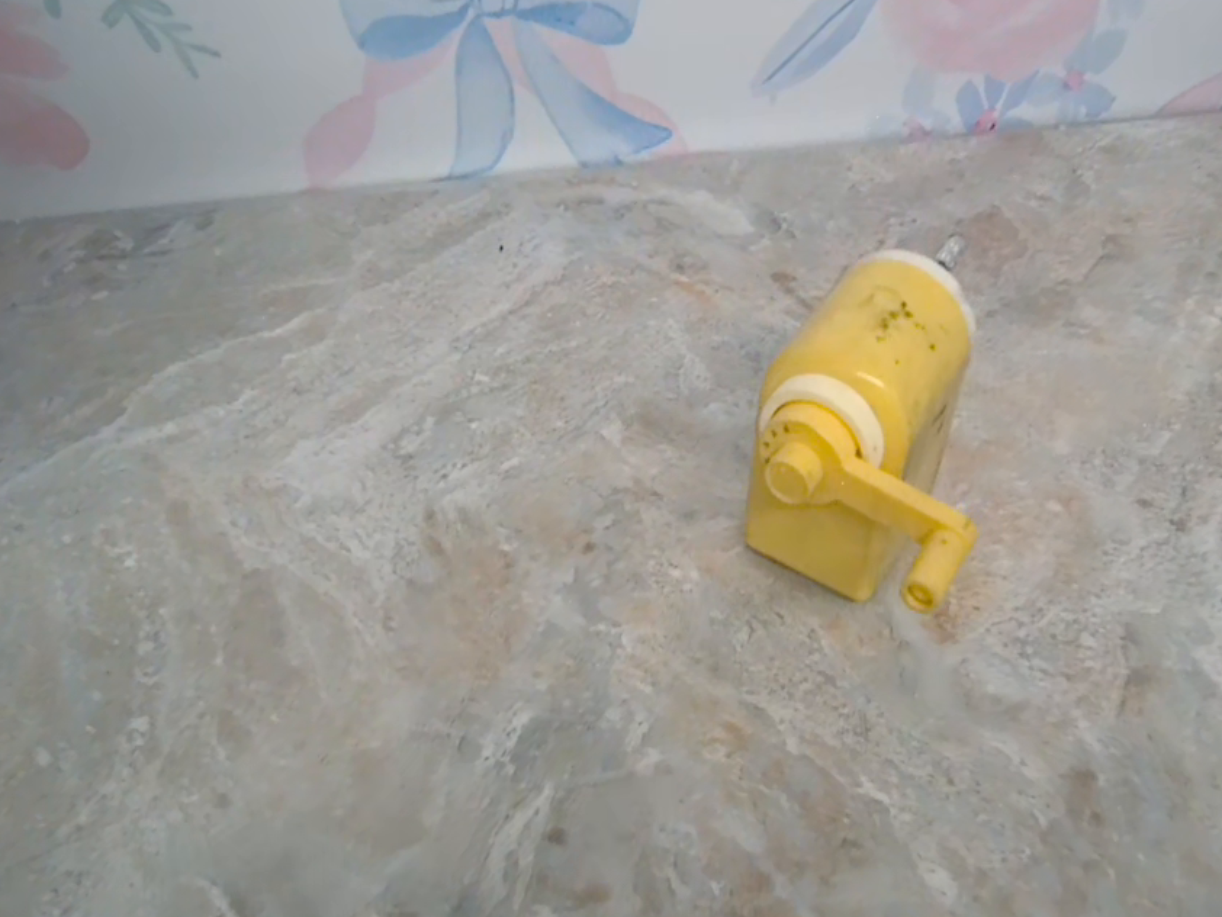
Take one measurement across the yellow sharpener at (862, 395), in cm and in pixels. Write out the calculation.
Real size ≈ 9.8 cm
Endpoints: (862, 261), (862, 601)
Size in pixels = 601 − 261 = 340 px
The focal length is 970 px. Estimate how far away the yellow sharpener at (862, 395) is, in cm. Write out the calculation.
Depth = focal length × real size / size in pixels = 970 × 9.8 / 340 = 28.0 cm
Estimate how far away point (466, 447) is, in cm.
35.2
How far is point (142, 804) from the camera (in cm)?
25.4
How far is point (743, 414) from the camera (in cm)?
37.4
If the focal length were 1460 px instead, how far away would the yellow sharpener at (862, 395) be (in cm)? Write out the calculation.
Depth = focal length × real size / size in pixels = 1460 × 9.8 / 340 = 42.1 cm
